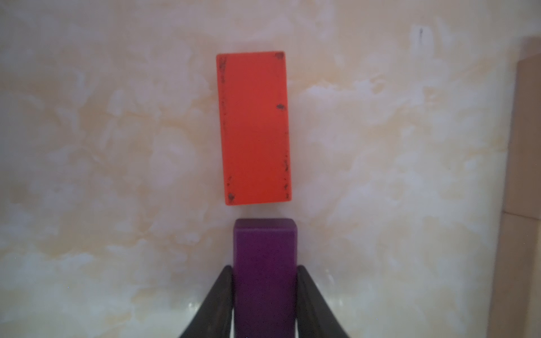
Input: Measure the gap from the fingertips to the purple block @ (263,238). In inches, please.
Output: 0.9 in
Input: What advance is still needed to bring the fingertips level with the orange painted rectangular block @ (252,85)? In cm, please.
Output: 2.5 cm
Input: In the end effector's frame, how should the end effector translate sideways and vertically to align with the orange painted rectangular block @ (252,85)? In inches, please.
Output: 0.2 in left; 3.2 in up
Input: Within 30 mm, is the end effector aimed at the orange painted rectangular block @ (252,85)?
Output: Nope
